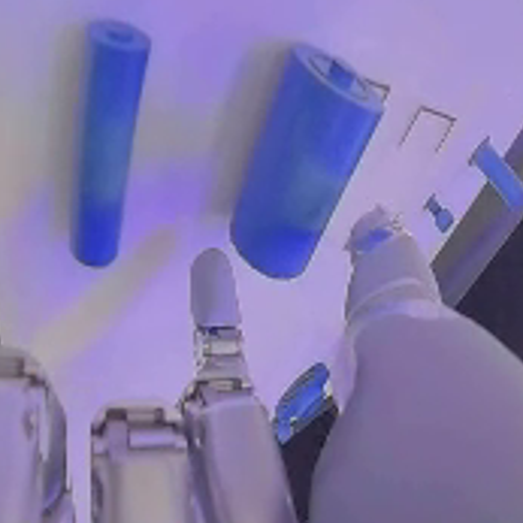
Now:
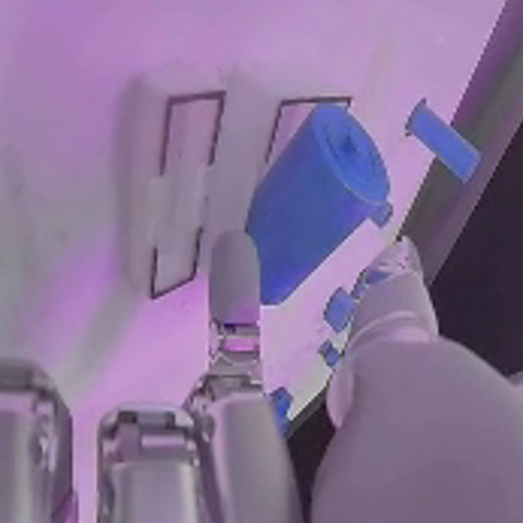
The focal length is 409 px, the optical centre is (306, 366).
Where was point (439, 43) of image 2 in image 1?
[506, 94]
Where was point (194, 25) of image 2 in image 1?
[378, 35]
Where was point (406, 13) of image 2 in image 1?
[491, 66]
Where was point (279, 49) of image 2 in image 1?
[414, 69]
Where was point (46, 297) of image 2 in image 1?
[233, 190]
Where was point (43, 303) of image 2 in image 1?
[229, 194]
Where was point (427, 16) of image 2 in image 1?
[503, 71]
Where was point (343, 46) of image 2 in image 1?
[448, 80]
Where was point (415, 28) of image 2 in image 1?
[493, 79]
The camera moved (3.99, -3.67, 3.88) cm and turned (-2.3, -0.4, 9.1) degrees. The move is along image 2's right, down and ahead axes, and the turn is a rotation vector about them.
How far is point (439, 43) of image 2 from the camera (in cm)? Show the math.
Same point in image 1: (506, 94)
Lens distortion: too large to triangulate
Depth by eye ≈ 19.3 cm
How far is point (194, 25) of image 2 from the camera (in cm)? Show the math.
Same point in image 1: (378, 35)
Lens distortion: too large to triangulate
Depth by eye ≈ 8.9 cm
